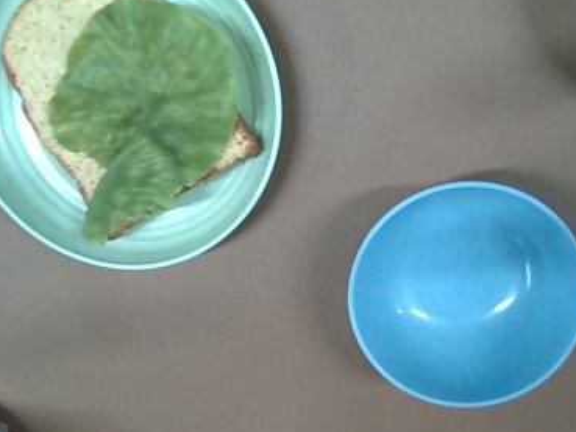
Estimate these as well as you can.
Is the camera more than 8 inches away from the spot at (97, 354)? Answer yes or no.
yes
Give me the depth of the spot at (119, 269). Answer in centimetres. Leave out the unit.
42.1
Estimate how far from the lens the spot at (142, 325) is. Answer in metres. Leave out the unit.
0.428
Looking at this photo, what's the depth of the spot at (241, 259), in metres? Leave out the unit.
0.406
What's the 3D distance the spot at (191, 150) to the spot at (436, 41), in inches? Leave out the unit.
6.2
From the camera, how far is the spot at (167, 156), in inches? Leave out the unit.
14.1
